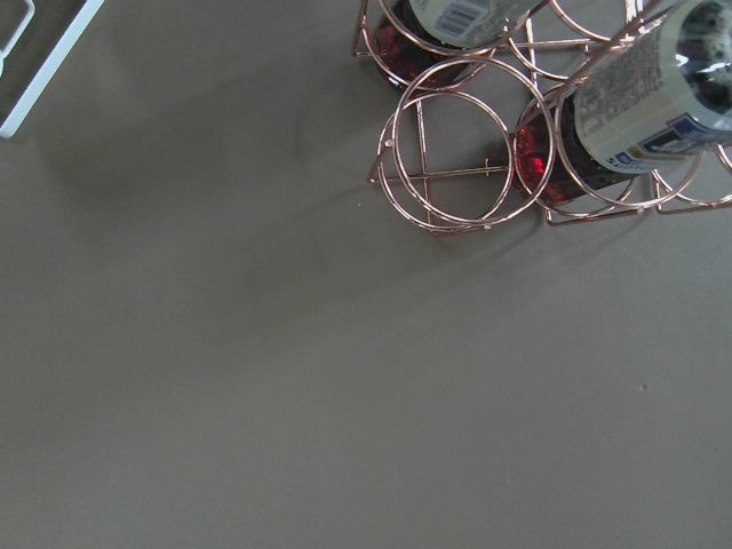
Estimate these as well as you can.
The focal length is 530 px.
[request] The spot at <589, 176>: more than 200 millimetres from the lens or not?
[reply] yes
[request] Estimate the distance that separates the spot at <80, 372> and the spot at <520, 132>.
[reply] 334 millimetres
[request] Please report the distance between the lens and the spot at <80, 372>.
[reply] 366 millimetres
